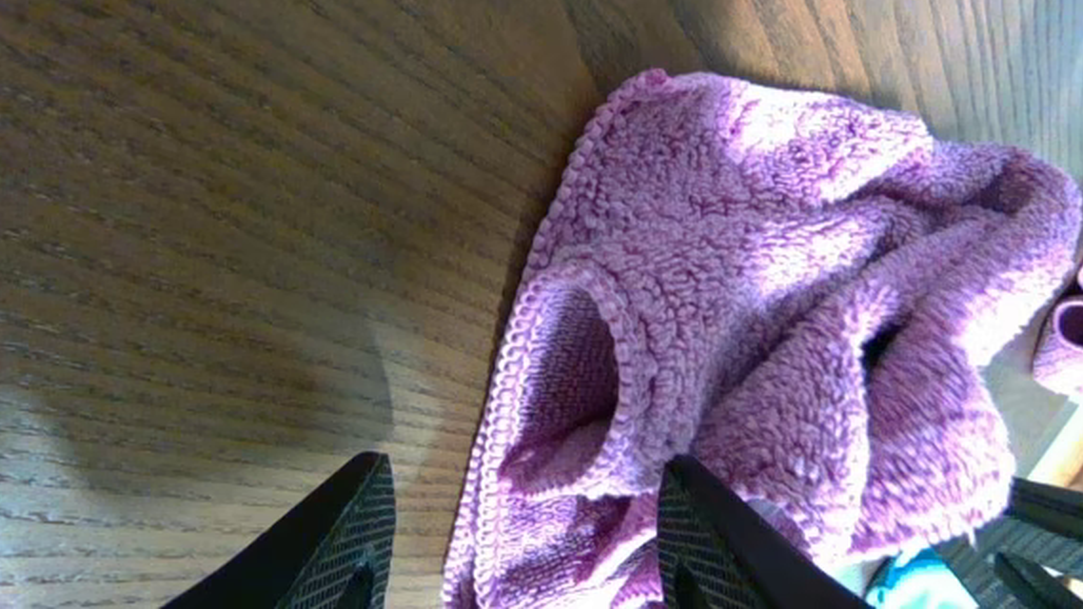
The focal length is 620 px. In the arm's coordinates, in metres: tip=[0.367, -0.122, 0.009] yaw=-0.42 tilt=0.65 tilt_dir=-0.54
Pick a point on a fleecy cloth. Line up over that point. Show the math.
Fleecy cloth: at (796, 257)
Going straight down, the gripper lands at: (443, 407)
Gap right in the picture ≈ 0.064 m
Gap up in the picture ≈ 0.021 m
Picture right, in the arm's axes = (cos(yaw), sin(yaw)) = (cos(-0.42), sin(-0.42)) = (0.913, -0.408)
Picture up, in the arm's axes = (-sin(yaw), cos(yaw)) = (0.408, 0.913)
Move = gap right × picture right + gap up × picture up = 0.064 × (0.913, -0.408) + 0.021 × (0.408, 0.913) = (0.067, -0.007) m
New position = tip + move = (0.367, -0.122) + (0.067, -0.007) = (0.434, -0.129) m
Length of the move = √(0.067² + (-0.007)²) = 0.067 m
Already lined up (within 0.02 m)? 0.067 ≥ 0.02, so no
